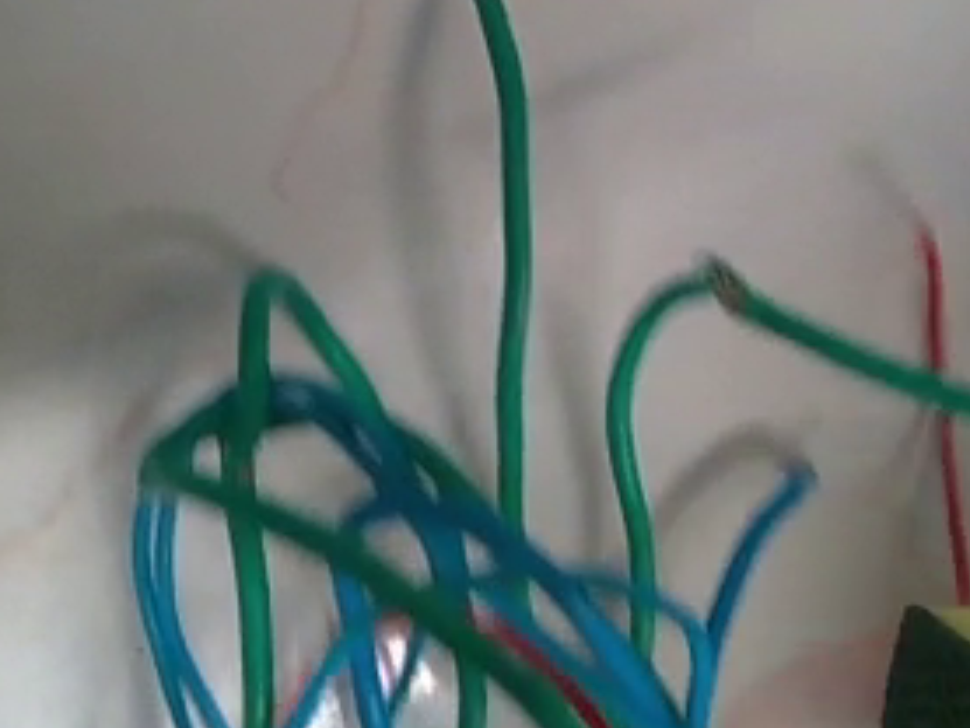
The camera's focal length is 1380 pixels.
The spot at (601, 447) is 0.0 inches above the table.
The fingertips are 2.2 inches off the table.
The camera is 5.5 inches above the table.
